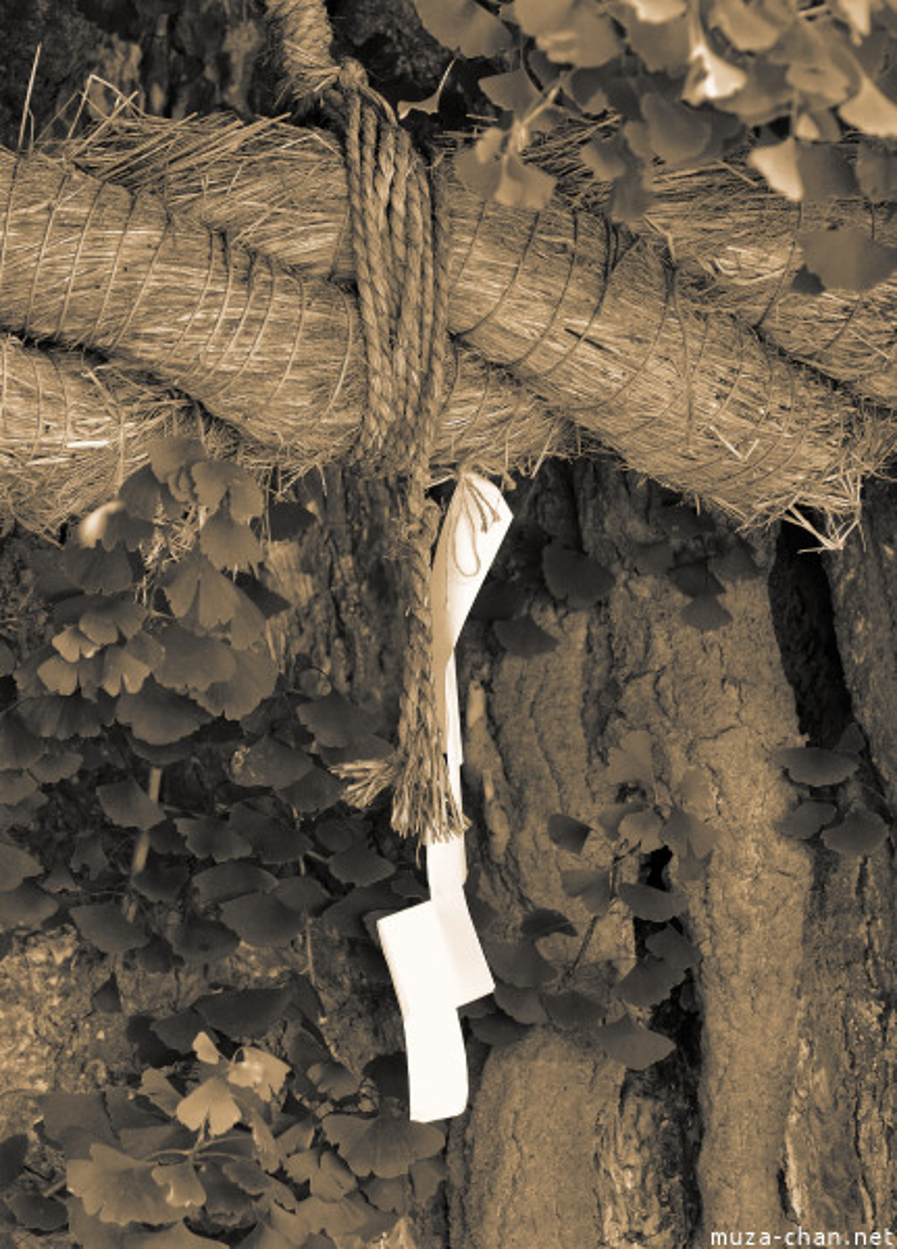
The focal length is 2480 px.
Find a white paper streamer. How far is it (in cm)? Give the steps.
Position in the image: (446, 923)
Edges: (427, 1116), (471, 473)
Apparent size = √((471 − 427)² + (1116 − 473)²) = 645 px
Physical size ≈ 35.9 cm
Distance from the camera = focal length × physical size / apparent size = 2480 × 35.9 / 645 = 138.0 cm
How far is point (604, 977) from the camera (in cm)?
152.0
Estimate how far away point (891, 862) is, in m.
1.528
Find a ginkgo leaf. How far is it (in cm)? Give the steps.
Position in the image: (381, 1141)
Edges: (325, 1135), (442, 1148)
Apparent size = √((442 − 325)² + (1148 − 1135)²) = 118 px
Physical size ≈ 6.7 cm
Distance from the camera = focal length × physical size / apparent size = 2480 × 6.7 / 118 = 140.8 cm
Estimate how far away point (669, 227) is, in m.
1.310
